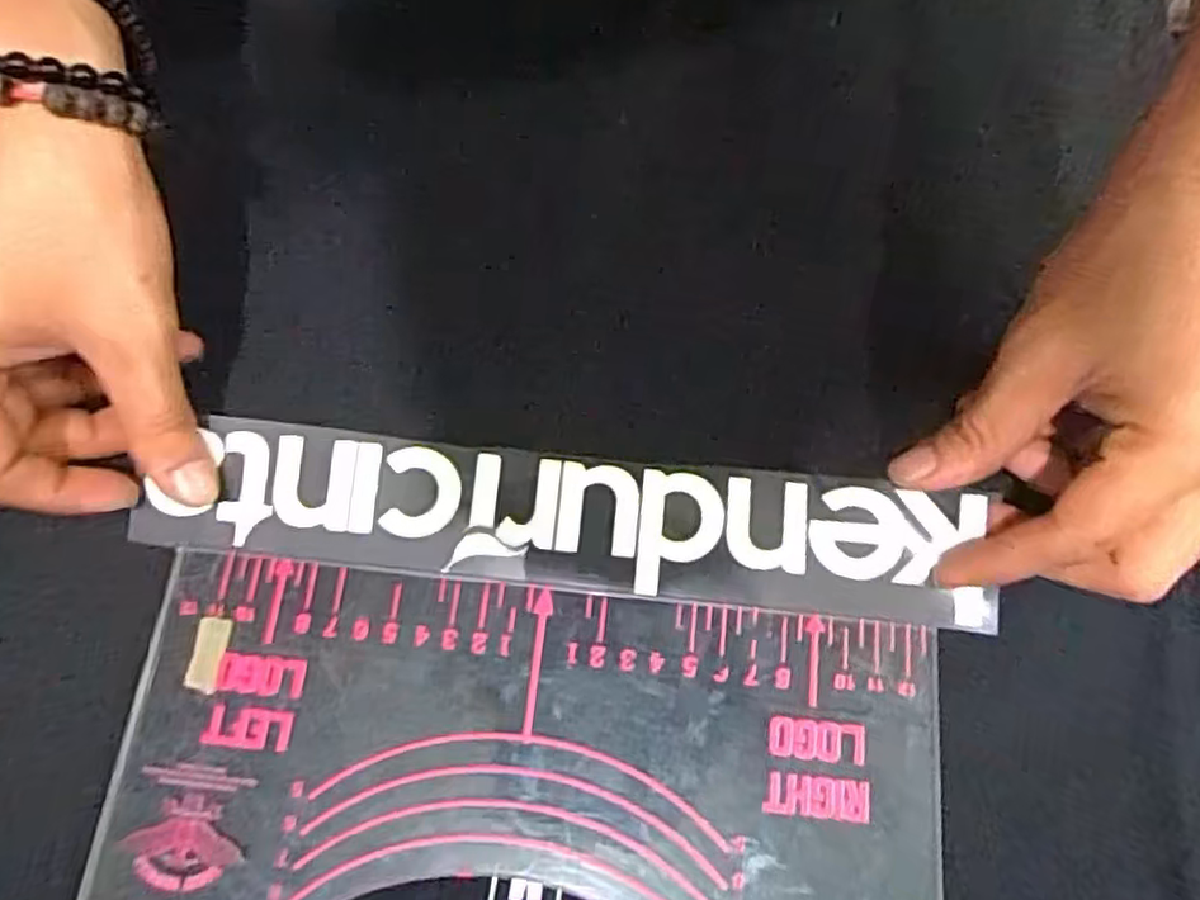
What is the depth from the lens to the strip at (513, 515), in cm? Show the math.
Edge pixels: (142, 504), (997, 595)
True size across the line of sight ≈ 29.6 cm
Size in pixels = √((997 - 142)² + (595 - 504)²) = 860 px
Focal length ≈ 840 px
Depth = focal length · true size / size in pixels = 840 · 29.6 / 860 = 28.9 cm
